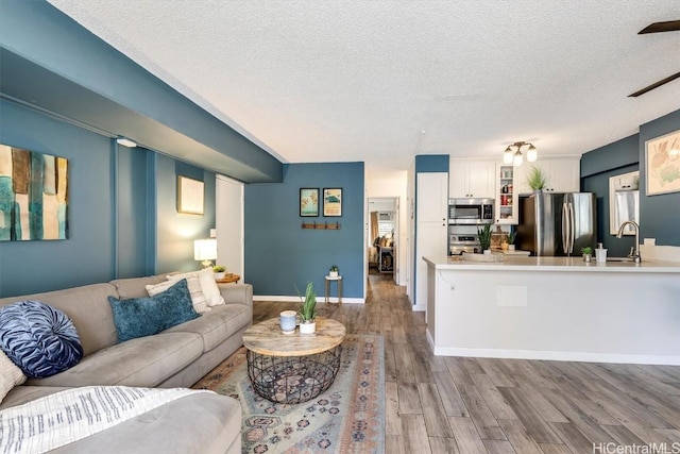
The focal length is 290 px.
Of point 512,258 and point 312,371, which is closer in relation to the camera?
point 312,371

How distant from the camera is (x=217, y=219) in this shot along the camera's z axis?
16.0 feet

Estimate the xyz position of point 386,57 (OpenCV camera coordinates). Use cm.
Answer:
(32, -118, 203)

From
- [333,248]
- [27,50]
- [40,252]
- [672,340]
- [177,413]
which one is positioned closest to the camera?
[177,413]

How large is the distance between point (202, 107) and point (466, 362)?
3.62 m

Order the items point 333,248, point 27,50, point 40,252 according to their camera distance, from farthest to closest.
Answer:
point 333,248 > point 40,252 > point 27,50

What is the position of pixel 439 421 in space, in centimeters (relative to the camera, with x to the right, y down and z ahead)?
(67, 131, 196)

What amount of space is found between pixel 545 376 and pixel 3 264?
4.33 meters

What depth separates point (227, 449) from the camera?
4.32 ft

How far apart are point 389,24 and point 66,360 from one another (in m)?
2.75

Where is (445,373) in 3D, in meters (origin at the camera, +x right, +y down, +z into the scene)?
(0.95, 1.32, 2.63)

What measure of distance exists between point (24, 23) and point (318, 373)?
2.91 metres

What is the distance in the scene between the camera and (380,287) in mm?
6719

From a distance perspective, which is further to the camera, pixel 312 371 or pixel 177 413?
pixel 312 371

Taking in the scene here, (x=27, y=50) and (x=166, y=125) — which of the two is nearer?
(x=27, y=50)

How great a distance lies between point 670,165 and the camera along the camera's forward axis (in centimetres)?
296

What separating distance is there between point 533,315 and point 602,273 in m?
0.75

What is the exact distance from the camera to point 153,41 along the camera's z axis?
1850 millimetres

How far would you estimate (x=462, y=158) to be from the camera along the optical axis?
4852 mm

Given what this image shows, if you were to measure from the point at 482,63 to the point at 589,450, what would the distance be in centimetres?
255

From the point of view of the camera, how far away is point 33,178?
2.20 meters

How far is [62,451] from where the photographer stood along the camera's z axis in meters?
1.07

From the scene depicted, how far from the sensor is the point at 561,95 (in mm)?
2584
